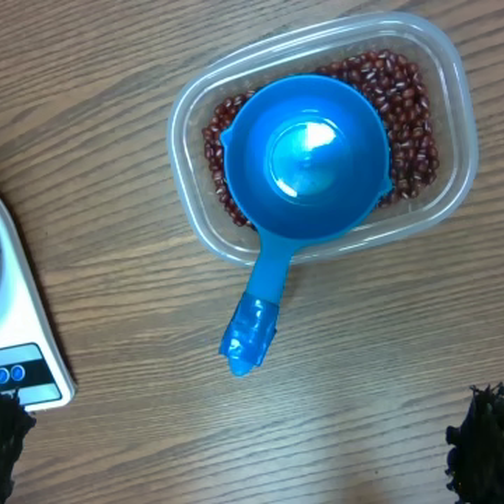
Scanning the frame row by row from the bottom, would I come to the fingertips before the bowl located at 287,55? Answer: yes
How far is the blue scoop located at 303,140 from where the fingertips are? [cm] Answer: 19.5
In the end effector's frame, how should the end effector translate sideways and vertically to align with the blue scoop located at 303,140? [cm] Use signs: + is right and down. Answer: 3.2, -2.0
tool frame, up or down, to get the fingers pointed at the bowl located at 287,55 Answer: up
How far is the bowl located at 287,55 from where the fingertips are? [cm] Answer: 19.9
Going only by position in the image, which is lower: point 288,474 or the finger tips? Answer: point 288,474
